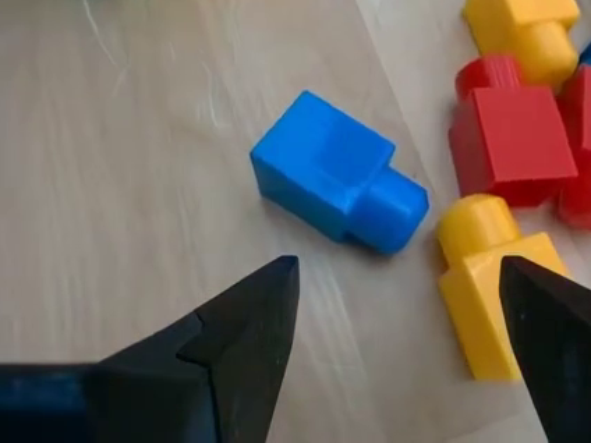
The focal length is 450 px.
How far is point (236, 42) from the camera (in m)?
0.199
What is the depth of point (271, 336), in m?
0.083
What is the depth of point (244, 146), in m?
0.180
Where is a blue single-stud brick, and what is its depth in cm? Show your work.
Pixel: (336, 170)
Edge pixels: (267, 131), (419, 226)
Size in the image = √((419 - 267)² + (226 - 131)²) = 179 px
True size ≈ 5.9 cm
Depth = focal length × true size / size in the image = 450 × 5.9 / 179 = 14.8 cm
